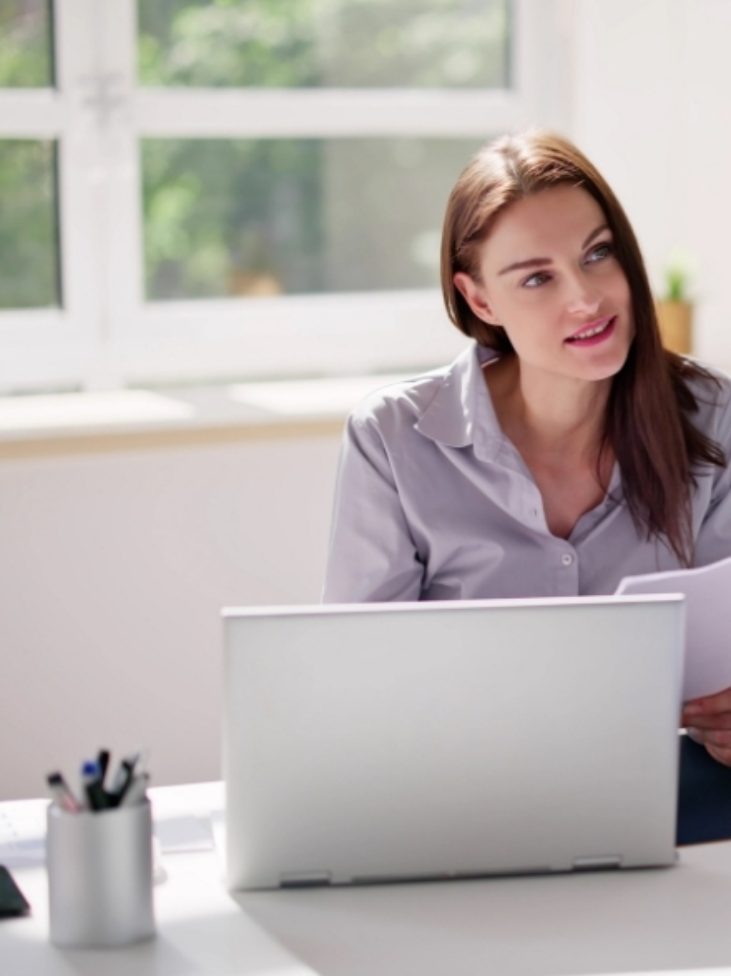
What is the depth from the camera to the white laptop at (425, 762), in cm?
395.8
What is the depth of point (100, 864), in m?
3.83
